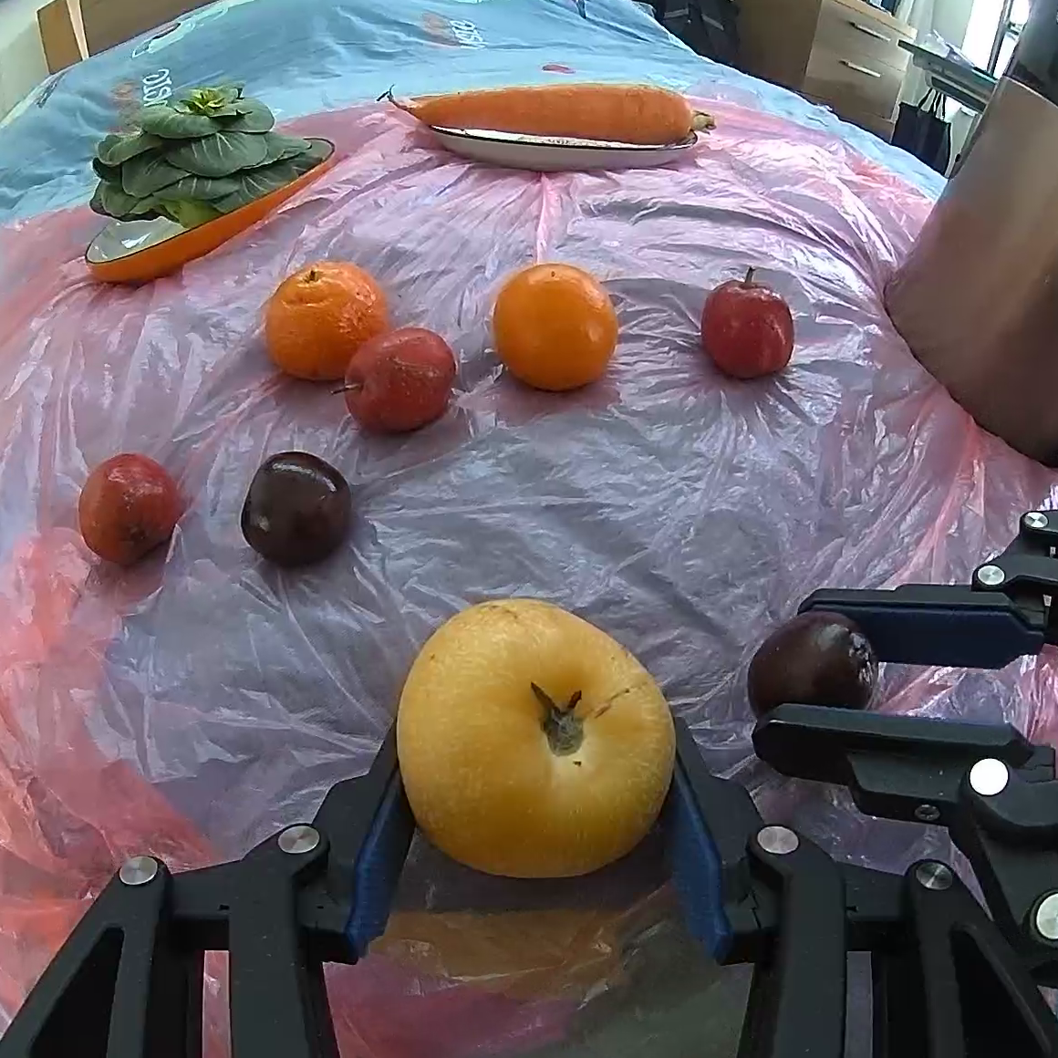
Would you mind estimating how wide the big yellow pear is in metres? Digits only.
0.049

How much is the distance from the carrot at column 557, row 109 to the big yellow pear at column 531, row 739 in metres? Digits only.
0.370

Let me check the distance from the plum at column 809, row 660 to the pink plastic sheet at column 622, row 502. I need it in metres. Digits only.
0.065

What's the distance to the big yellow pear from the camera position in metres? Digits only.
0.087

